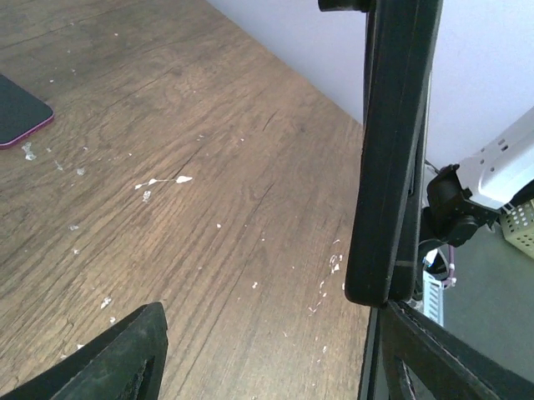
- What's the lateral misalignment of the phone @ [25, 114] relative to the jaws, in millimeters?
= left: 242
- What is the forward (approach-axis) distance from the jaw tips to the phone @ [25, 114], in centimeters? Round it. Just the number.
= 25
